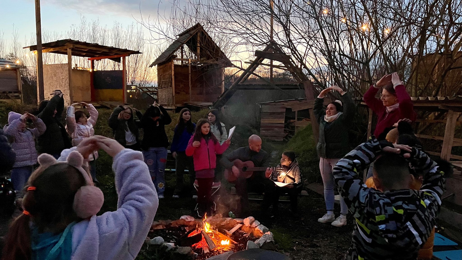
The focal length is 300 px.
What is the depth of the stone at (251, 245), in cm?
391.8
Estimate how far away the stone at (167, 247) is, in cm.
378.7
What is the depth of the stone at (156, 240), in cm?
393.8
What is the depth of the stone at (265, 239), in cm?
413.7
